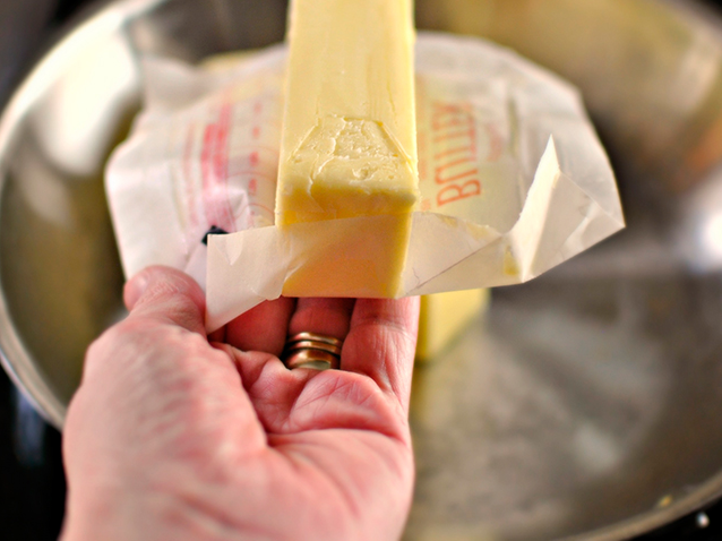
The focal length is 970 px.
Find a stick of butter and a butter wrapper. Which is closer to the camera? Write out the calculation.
Stick of butter: pixel (350, 120), depth ≈ 22.7 cm
Butter wrapper: pixel (467, 172), depth ≈ 25.6 cm
Depths: 22.7 < 25.6
Answer: stick of butter
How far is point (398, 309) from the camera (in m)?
0.24
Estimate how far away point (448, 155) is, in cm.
26.2
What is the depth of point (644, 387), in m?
0.29
